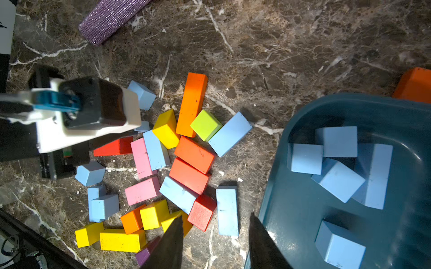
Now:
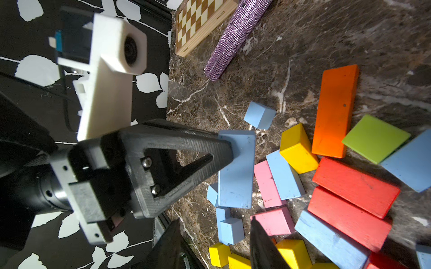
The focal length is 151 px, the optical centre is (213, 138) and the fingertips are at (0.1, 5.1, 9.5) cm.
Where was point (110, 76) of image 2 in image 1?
out of view
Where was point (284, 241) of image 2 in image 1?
[152, 203]
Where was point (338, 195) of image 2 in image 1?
[187, 162]
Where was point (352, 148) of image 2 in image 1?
[195, 130]
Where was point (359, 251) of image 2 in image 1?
[193, 196]
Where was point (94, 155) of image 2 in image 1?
out of view
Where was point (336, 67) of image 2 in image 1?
[196, 73]
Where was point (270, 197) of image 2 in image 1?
[143, 169]
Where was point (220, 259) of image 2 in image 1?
[88, 238]
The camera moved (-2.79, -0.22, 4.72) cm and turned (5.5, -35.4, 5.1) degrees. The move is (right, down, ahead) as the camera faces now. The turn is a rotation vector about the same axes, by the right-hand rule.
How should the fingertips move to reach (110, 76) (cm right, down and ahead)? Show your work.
Match in image 1: out of view, so can't triangulate
Estimated depth: about 9.6 cm
Right of the camera: about -6.5 cm
Down from the camera: about -3.6 cm
Offset = (right, down, depth) - fingertips = (-6.5, -3.6, 9.6) - (0.1, 5.1, 9.5) = (-6.6, -8.7, 0.1) cm
Between the fingers? no
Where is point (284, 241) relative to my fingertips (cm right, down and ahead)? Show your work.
Match in image 1: (152, 203)
Lens distortion: small
Corrected for the turn = (152, 203) rotated by (-5.5, 35.4, -5.1) degrees = (255, 219)
Shift in x = 255 - 284 = -29 px
Pixels from centre = 255 - 213 = 42 px
Depth = (focal length * move right - pixels from centre * move ahead) / shift = (151 * (-2.79) - 42 * 4.72) / (-29) = (-421.29 - 198.24) / (-29) = -619.53 / (-29) = 21.4 cm
Right of the camera: about 10.1 cm
Down from the camera: about 13.7 cm
Offset = (right, down, depth) - fingertips = (10.1, 13.7, 21.4) - (0.1, 5.1, 9.5) = (10.0, 8.6, 11.9) cm
Between the fingers? no
